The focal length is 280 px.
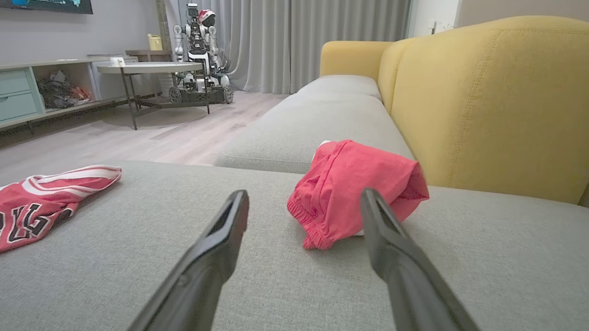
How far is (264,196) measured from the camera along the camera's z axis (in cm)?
43.9

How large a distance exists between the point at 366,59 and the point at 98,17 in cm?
246.1

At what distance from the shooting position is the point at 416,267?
0.073 meters

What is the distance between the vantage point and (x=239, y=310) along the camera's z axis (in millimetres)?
261

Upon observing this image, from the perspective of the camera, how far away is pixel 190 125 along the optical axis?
2.236 m

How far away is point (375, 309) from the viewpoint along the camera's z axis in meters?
0.260

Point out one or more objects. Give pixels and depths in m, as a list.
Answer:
- yellow backrest (502, 101): 0.503 m

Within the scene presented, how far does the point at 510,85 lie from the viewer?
490 millimetres

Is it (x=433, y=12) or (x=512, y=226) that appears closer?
(x=512, y=226)

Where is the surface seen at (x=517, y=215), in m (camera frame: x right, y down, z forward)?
(0.331, 0.075, 0.410)

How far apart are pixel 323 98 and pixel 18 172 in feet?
5.265

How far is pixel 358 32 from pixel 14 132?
338.0 centimetres

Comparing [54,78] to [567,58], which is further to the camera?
[54,78]

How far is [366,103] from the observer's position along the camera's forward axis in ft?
4.151

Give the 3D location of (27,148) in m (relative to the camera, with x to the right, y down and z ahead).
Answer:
(-1.695, -0.108, 1.758)

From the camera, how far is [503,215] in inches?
15.97

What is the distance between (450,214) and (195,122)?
2.203 meters
